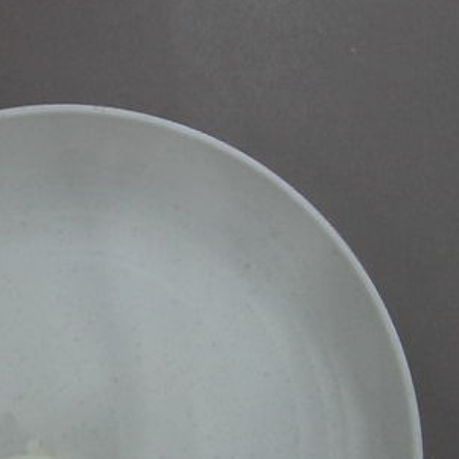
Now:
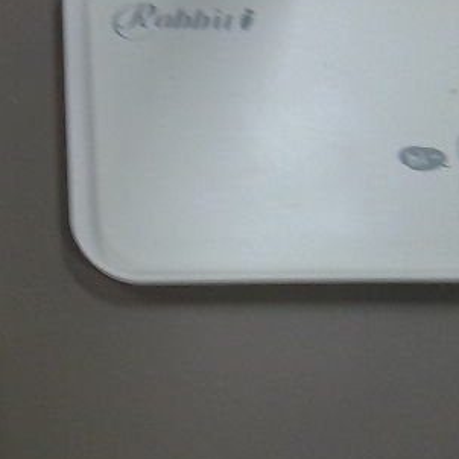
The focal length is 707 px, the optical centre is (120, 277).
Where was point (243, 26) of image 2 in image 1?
out of view
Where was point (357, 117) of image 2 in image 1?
out of view
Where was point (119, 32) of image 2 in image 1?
out of view
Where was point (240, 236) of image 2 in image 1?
out of view
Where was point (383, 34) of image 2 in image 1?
out of view
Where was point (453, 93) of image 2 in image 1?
out of view
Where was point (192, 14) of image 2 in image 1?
out of view
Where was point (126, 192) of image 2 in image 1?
out of view
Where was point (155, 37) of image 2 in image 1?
out of view
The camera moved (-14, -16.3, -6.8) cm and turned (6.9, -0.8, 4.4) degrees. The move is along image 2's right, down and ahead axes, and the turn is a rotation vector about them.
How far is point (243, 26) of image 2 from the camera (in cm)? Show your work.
Same point in image 1: out of view, so can't triangulate
Estimated depth: about 43.5 cm
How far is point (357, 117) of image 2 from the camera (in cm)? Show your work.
Same point in image 1: out of view, so can't triangulate
Estimated depth: about 41.6 cm
